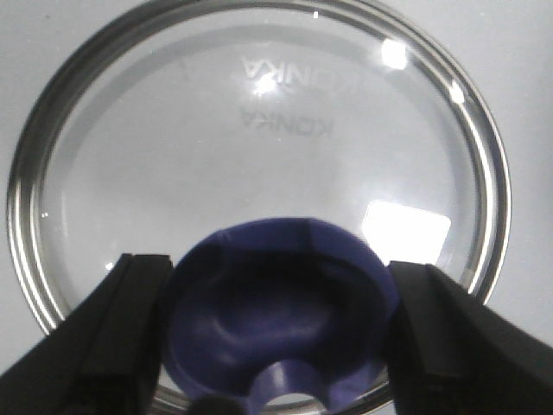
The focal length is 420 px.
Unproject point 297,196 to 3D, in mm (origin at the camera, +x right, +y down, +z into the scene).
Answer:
(8, 3, 168)

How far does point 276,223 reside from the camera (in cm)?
9.2

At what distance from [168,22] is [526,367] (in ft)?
0.44

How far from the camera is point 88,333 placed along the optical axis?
7.9 cm

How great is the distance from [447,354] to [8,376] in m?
0.08

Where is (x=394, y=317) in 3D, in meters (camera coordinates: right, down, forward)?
(0.026, 0.029, 0.096)

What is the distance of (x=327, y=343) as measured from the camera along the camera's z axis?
9.7 cm

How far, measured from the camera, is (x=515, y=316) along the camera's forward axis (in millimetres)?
183

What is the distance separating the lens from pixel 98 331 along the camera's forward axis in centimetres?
8.1

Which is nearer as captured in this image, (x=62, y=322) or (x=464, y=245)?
(x=62, y=322)

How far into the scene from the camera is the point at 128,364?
0.07m

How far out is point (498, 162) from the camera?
0.16 metres

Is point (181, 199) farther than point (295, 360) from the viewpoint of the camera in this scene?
Yes

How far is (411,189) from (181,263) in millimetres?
108

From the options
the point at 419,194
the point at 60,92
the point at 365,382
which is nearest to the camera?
the point at 365,382

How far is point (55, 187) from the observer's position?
0.518 ft

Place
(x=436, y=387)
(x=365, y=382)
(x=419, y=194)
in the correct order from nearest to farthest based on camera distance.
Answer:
1. (x=436, y=387)
2. (x=365, y=382)
3. (x=419, y=194)

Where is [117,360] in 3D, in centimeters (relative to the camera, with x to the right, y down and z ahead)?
(-2.8, 3.0, 7.5)

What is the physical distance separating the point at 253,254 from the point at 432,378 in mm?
41

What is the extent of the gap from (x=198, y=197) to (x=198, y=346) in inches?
3.09

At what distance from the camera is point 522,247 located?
176mm

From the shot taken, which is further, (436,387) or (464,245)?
(464,245)

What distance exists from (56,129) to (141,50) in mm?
41
